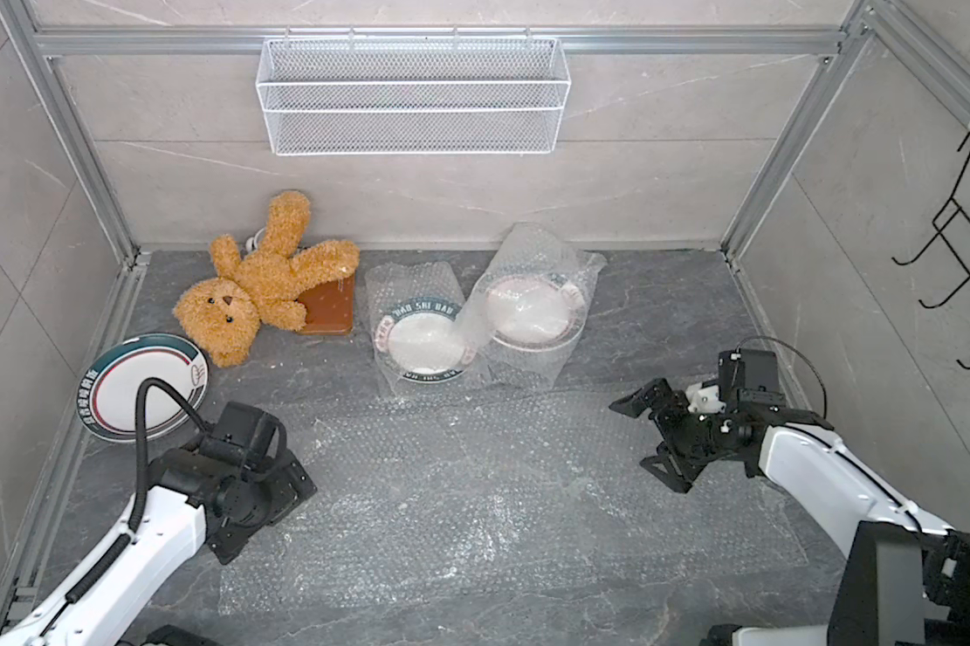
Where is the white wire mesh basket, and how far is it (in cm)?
(454, 85), 87.3 cm
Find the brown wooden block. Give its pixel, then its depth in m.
(330, 304), 1.107 m
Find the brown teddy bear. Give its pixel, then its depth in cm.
(221, 312), 101.9 cm
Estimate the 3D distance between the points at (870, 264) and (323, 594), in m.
0.91
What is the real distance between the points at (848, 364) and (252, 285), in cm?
95.3
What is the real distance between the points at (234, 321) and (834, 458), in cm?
80.8
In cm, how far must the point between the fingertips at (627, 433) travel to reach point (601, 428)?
7.7
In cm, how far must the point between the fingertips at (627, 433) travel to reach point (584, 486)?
9.8
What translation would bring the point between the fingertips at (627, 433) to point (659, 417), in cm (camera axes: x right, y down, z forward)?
0.4, -4.1, -10.4
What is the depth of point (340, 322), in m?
1.10
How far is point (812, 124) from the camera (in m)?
1.03
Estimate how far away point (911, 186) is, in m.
0.86
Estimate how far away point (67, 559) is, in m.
0.86
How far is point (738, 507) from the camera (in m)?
0.91
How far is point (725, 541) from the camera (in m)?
0.87
